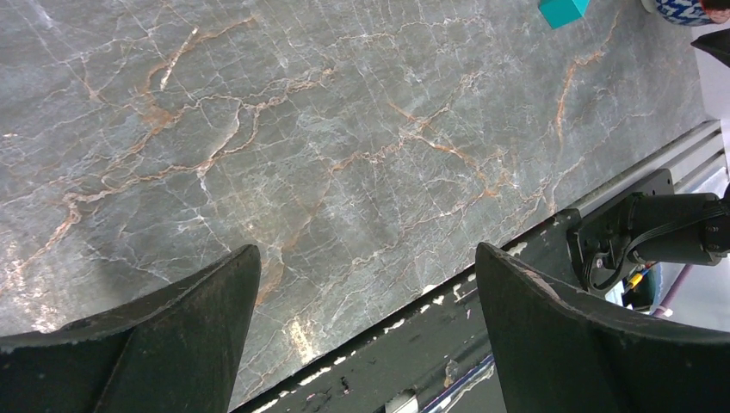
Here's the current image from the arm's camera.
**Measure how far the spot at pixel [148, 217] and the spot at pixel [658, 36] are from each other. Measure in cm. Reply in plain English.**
About 53.6 centimetres, straight-line.

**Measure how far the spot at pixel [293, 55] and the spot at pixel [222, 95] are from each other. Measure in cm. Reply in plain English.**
About 4.3 centimetres, straight-line.

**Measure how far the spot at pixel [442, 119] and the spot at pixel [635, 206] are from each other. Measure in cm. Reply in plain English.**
About 23.0 centimetres, straight-line.

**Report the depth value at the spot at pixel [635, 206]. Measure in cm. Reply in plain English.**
About 34.2 centimetres from the camera.

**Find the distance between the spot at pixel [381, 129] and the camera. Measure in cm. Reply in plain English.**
Its depth is about 21.8 centimetres.

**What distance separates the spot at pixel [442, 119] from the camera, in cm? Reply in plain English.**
24.3 centimetres from the camera.

